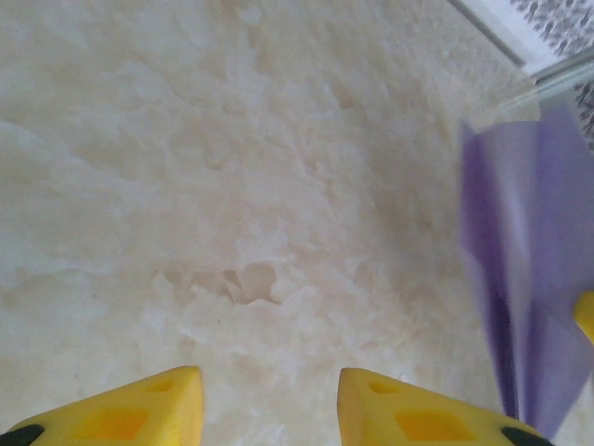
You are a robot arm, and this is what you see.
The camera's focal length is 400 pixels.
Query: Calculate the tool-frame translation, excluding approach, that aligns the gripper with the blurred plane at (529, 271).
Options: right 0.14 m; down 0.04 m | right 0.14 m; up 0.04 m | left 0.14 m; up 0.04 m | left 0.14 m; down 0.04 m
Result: right 0.14 m; down 0.04 m
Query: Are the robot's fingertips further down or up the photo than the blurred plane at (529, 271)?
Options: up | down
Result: down
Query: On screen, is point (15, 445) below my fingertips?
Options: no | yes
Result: yes
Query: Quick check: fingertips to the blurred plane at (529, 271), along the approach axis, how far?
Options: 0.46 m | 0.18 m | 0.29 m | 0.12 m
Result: 0.12 m
